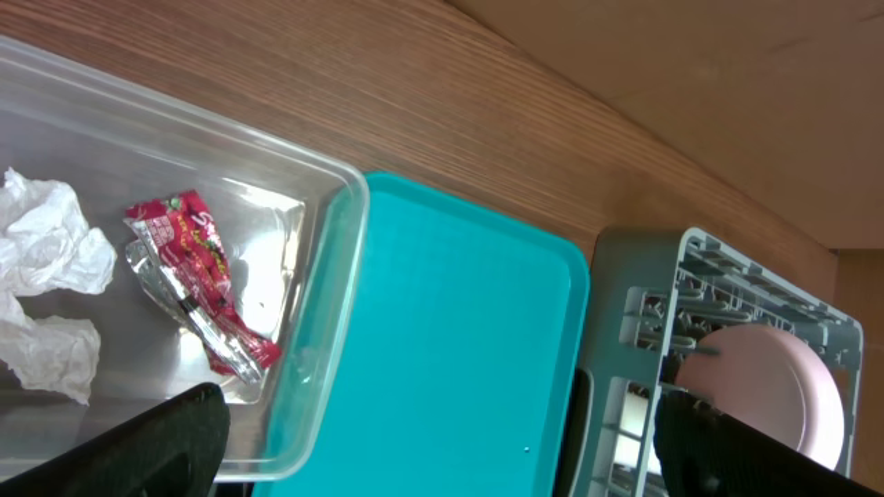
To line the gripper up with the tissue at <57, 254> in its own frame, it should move 22.8 cm to the left and 4.6 cm down.
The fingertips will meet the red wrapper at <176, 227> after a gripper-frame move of 17.2 cm to the left, 4.1 cm down and 19.3 cm forward.
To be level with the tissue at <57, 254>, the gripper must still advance 16.3 cm.
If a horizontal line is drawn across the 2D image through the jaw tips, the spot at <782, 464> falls below it.
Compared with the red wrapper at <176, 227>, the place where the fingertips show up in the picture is lower.
